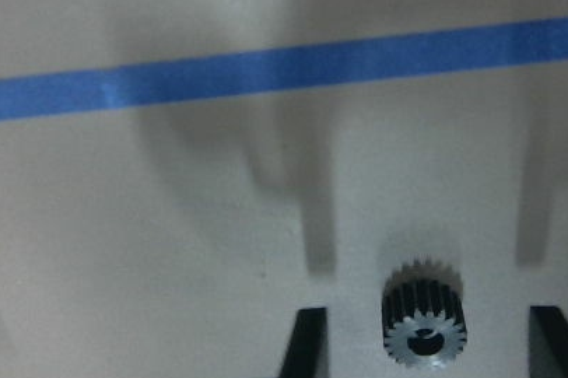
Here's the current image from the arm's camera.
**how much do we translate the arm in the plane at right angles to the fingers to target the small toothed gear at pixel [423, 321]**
0.0 inches to the left; 0.2 inches up

